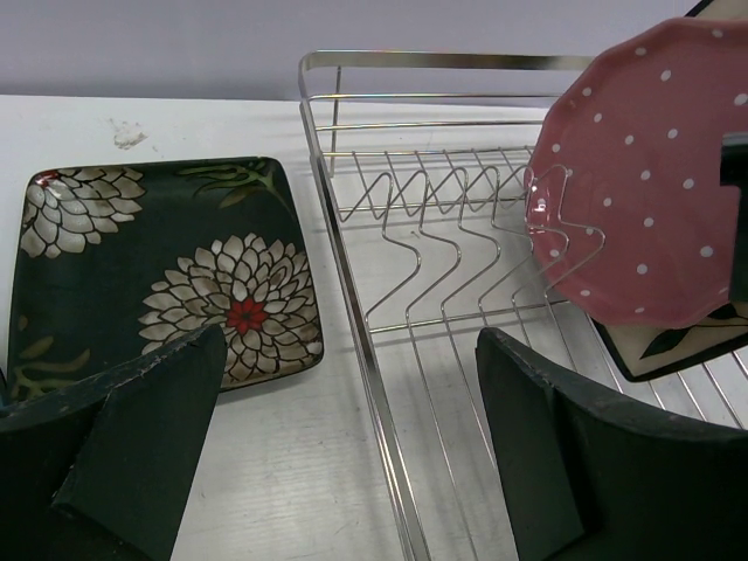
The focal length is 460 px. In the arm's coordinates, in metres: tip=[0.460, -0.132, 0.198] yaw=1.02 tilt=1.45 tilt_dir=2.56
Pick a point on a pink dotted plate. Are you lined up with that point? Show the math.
Pink dotted plate: pixel (637, 127)
Spot straight below the gripper: (301, 456)
Offset right in the image ≈ 0.204 m
Offset up in the image ≈ 0.195 m
Image right, in the arm's axes = (cos(yaw), sin(yaw)) = (cos(1.02), sin(1.02)) = (0.523, 0.852)
Image up, in the arm's axes = (-sin(yaw), cos(yaw)) = (-0.852, 0.523)
Move = offset right · image right + offset up · image up = 0.204 · (0.523, 0.852) + 0.195 · (-0.852, 0.523) = (-0.059, 0.276) m
Goal = tip + move = (0.460, -0.132) + (-0.059, 0.276) = (0.401, 0.144) m
Length of the move = √((-0.059)² + 0.276²) = 0.282 m
Lined up (within 0.02 m)? 0.282 ≥ 0.02, so no
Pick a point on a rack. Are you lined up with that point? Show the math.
Rack: pixel (422, 189)
Spot straight below the gripper: (301, 456)
Offset right in the image ≈ 0.094 m
Offset up in the image ≈ 0.243 m
Image right, in the arm's axes = (cos(yaw), sin(yaw)) = (cos(1.02), sin(1.02)) = (0.523, 0.852)
Image up, in the arm's axes = (-sin(yaw), cos(yaw)) = (-0.852, 0.523)
Move = offset right · image right + offset up · image up = 0.094 · (0.523, 0.852) + 0.243 · (-0.852, 0.523) = (-0.158, 0.207) m
Goal = tip + move = (0.460, -0.132) + (-0.158, 0.207) = (0.302, 0.075) m
Length of the move = √((-0.158)² + 0.207²) = 0.260 m
Lined up (within 0.02 m)? 0.260 ≥ 0.02, so no
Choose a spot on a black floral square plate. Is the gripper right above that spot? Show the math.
Black floral square plate: pixel (142, 254)
Spot straight below the gripper: (301, 456)
Offset right in the image ≈ -0.131 m
Offset up in the image ≈ 0.137 m
Image right, in the arm's axes = (cos(yaw), sin(yaw)) = (cos(1.02), sin(1.02)) = (0.523, 0.852)
Image up, in the arm's axes = (-sin(yaw), cos(yaw)) = (-0.852, 0.523)
Move = offset right · image right + offset up · image up = -0.131 · (0.523, 0.852) + 0.137 · (-0.852, 0.523) = (-0.185, -0.040) m
Goal = tip + move = (0.460, -0.132) + (-0.185, -0.040) = (0.275, -0.172) m
Length of the move = √((-0.185)² + (-0.040)²) = 0.189 m
Lined up (within 0.02 m)? 0.189 ≥ 0.02, so no
